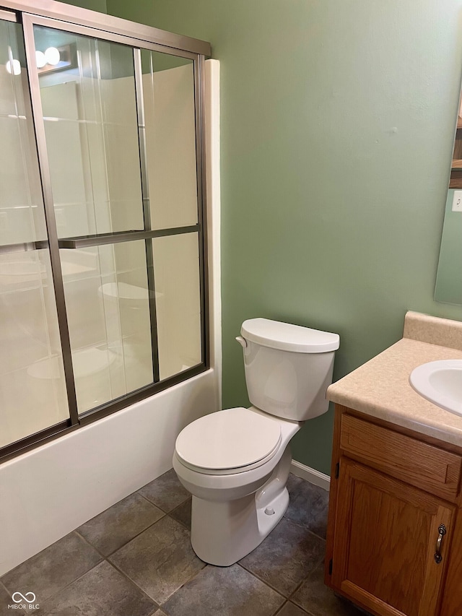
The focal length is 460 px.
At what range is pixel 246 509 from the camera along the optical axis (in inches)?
69.2

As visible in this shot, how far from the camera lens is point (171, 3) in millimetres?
2174

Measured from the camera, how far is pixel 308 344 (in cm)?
180

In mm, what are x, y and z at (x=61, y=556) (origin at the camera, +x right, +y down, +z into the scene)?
(-660, 968, 1790)

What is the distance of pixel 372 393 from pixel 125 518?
4.24 ft

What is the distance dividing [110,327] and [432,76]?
1.98 metres

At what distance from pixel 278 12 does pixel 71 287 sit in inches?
64.1

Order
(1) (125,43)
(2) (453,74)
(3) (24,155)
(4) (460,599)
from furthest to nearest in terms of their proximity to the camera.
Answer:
(3) (24,155) > (1) (125,43) > (2) (453,74) > (4) (460,599)

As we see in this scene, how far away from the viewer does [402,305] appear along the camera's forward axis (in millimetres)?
1718

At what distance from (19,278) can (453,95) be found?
1991mm

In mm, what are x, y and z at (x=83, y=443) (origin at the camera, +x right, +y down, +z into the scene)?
(-611, 562, 1900)

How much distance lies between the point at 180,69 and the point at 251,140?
19.0 inches

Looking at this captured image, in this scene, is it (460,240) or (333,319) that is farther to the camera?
(333,319)

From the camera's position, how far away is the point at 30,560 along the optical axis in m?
1.78

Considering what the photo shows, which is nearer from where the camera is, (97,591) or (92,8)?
(97,591)

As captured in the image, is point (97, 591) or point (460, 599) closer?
point (460, 599)

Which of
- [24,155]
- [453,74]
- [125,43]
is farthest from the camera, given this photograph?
[24,155]

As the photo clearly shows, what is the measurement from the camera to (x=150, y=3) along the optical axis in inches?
89.5

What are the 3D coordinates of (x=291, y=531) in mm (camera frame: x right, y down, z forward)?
(253, 930, 1908)

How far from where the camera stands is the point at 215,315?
7.79 ft

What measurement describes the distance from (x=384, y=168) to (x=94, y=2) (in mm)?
1948

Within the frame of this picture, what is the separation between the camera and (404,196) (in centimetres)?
163

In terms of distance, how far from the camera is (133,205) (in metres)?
2.38
